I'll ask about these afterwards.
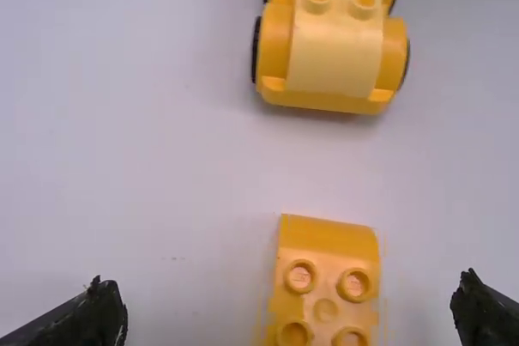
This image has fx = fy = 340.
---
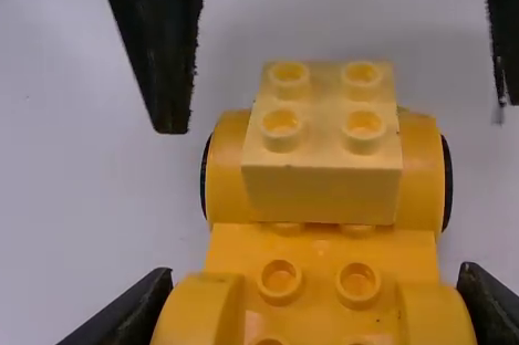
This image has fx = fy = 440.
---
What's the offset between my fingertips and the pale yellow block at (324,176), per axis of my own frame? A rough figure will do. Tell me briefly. 0 cm right, 3 cm up and 0 cm forward in the gripper frame.
